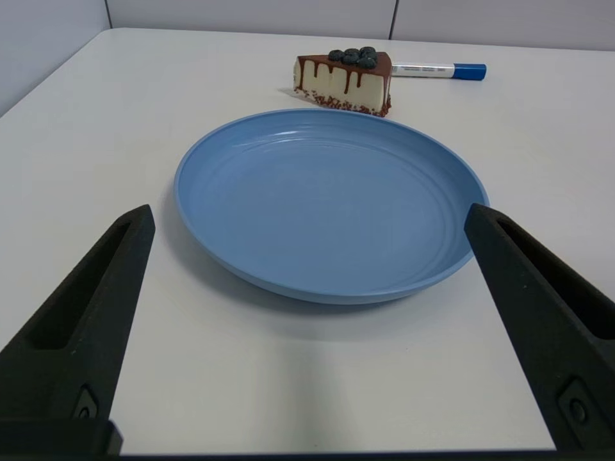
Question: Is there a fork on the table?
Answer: No, no fork in view.

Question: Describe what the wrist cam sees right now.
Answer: A round blue plate sits empty on a white table between two dark gripper fingers. Behind it are a slice of cake with chocolate drip and dark berries on top, and a white marker with a blue cap.

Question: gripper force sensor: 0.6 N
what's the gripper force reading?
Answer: 0.6 N

Question: Could you check which is nearer to the camera, the surface at (160, 355) or the blue plate at (329, 198)?
Answer: the surface at (160, 355)

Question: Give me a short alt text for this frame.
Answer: Gripper view of an empty blue plate on a white table, with a cake slice and a marker behind it.

